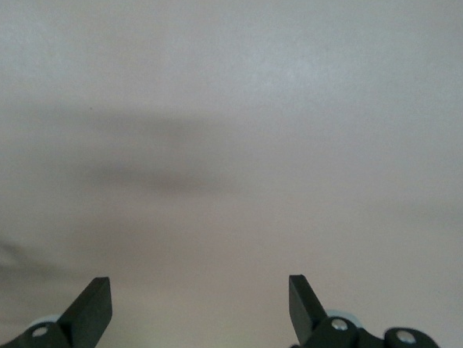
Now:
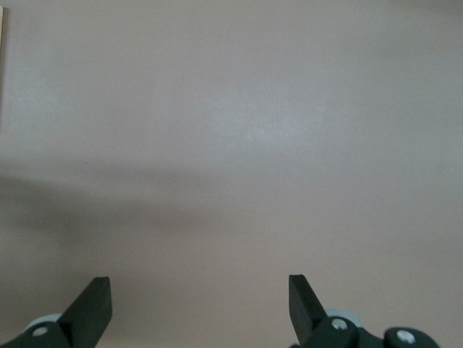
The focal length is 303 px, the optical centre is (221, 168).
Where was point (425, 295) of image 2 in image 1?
out of view
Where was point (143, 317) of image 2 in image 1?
[161, 284]
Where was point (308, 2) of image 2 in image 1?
out of view
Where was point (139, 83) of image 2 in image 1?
[150, 6]
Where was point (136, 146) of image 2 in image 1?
[148, 89]
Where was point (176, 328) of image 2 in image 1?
[197, 296]
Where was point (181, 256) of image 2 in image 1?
[203, 219]
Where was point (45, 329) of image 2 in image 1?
on the gripper
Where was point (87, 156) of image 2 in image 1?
[90, 100]
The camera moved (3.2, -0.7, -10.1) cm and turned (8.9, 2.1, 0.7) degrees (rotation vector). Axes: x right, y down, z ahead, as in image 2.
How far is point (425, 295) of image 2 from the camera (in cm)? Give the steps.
Same point in image 1: out of view, so can't triangulate
Estimated depth: about 62.9 cm
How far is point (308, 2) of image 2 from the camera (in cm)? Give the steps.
Same point in image 1: out of view, so can't triangulate
Estimated depth: about 57.2 cm
